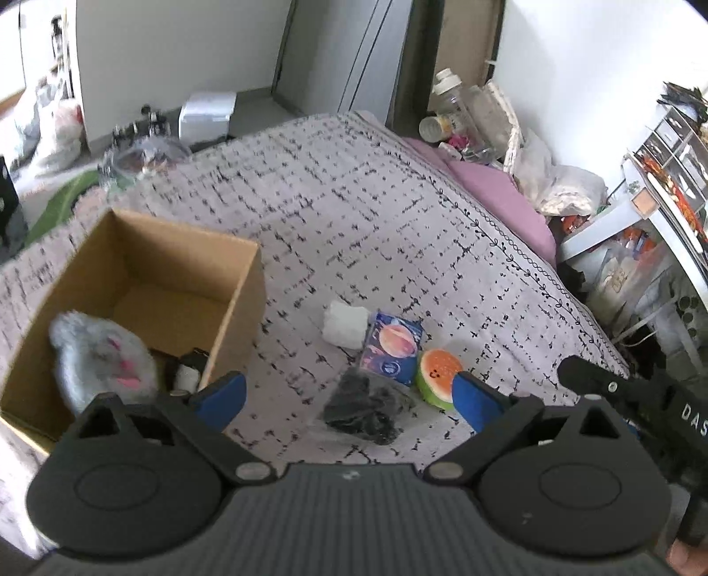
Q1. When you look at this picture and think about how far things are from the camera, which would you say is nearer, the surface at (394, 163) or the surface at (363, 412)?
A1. the surface at (363, 412)

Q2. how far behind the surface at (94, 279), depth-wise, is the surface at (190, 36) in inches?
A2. 24.1 inches

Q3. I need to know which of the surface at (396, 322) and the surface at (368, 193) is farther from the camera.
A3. the surface at (368, 193)

